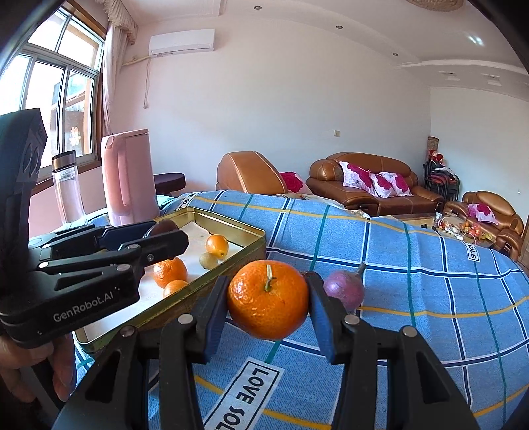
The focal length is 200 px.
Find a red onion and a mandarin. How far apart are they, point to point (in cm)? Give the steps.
Red onion: pixel (344, 285), depth ≈ 20.6 cm
Mandarin: pixel (267, 293), depth ≈ 9.3 cm
Offset across the image ≈ 9.1 cm
Depth offset = 20.6 - 9.3 = 11.3 cm
Straight-line distance = √(offset across the image² + depth offset²) = √(9.1² + 11.3²) = 14.5 cm
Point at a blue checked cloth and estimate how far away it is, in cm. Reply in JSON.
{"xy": [438, 274], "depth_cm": 23.1}
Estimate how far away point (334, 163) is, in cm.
239.4
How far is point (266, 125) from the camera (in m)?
2.30
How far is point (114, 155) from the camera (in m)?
0.27
